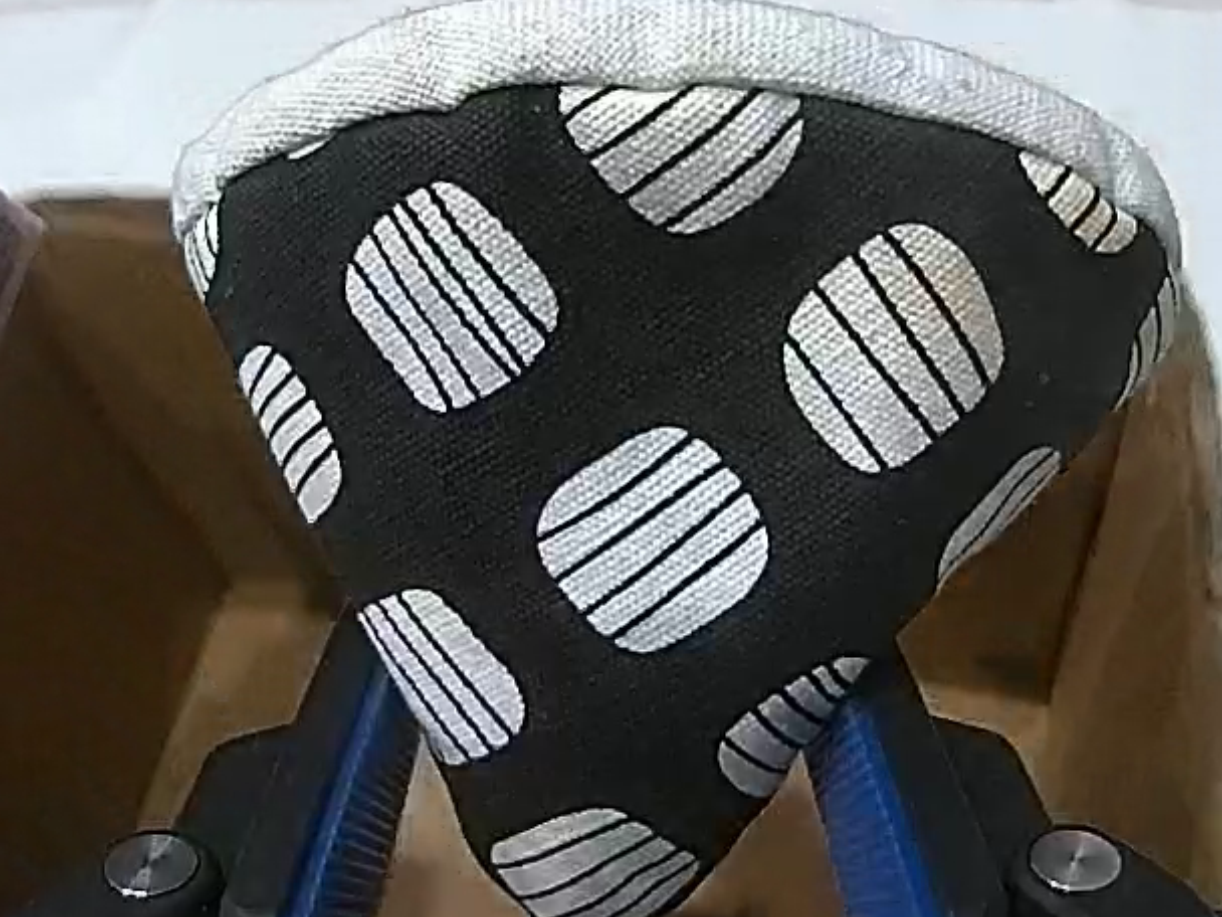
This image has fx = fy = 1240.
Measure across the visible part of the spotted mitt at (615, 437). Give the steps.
Real size: about 7.3 cm
Edges: (216, 128), (891, 651)
Size in the image = sqrt((891 - 216)^2 + (651 - 128)^2) = 854 px
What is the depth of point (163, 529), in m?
0.303
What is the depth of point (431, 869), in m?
0.270
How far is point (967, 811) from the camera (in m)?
0.087
